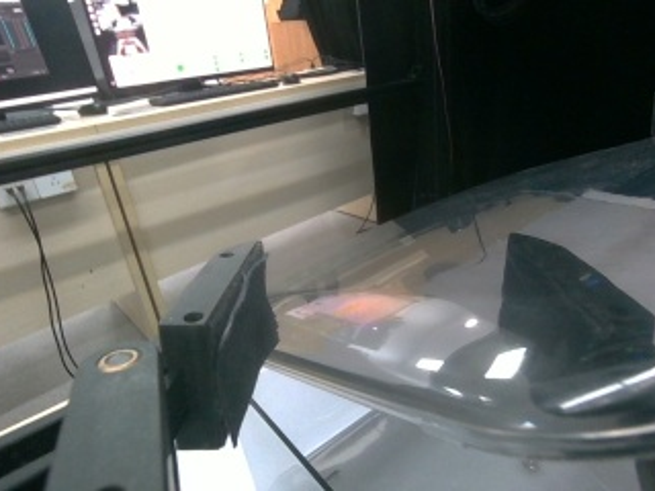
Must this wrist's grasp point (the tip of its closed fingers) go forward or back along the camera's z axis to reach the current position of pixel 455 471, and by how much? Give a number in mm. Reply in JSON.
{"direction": "forward", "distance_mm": 103}

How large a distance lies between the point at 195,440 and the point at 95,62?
163.7cm

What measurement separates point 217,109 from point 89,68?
0.489 metres

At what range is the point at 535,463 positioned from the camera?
21.3cm

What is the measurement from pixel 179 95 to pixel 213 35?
0.850 feet

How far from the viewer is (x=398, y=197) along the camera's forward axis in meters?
1.444

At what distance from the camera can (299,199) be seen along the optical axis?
1.657 metres

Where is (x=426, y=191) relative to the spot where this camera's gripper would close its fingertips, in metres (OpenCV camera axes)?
(0.317, -0.188, 1.352)

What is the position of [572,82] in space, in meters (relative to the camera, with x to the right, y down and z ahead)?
(0.649, -0.431, 1.148)

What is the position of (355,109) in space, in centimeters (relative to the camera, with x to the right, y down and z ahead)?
(10.7, -51.6, 168.3)

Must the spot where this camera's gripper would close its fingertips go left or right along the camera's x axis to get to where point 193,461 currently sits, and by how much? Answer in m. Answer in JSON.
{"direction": "left", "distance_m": 0.085}

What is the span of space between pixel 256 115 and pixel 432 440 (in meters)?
0.941

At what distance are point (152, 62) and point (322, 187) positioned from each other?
718mm

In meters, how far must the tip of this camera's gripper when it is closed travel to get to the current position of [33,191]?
1.240

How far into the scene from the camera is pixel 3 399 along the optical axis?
134.9 centimetres

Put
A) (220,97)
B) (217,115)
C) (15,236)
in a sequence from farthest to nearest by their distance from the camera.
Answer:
(220,97)
(15,236)
(217,115)

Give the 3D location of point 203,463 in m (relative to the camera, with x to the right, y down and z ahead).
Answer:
(-0.065, 0.116, 0.236)

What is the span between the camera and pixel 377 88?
126.0 centimetres

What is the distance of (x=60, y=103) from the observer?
4.613 feet

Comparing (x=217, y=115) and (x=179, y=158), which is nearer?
(x=217, y=115)

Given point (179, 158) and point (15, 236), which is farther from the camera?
point (179, 158)

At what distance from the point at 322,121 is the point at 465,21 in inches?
22.93

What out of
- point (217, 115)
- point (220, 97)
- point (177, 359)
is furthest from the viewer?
point (220, 97)

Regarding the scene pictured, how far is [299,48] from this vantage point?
1.830 m

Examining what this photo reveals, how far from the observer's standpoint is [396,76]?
129.5cm

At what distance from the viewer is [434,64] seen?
1.267 metres

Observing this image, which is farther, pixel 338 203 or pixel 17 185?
pixel 338 203
